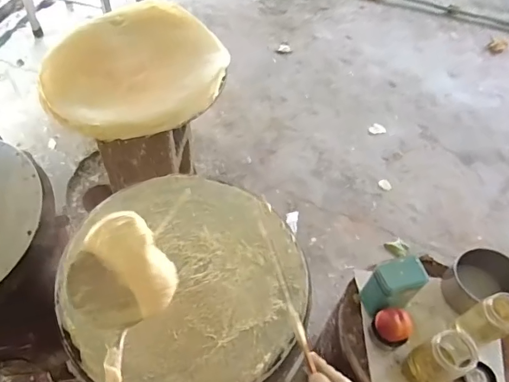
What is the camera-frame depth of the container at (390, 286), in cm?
88.8
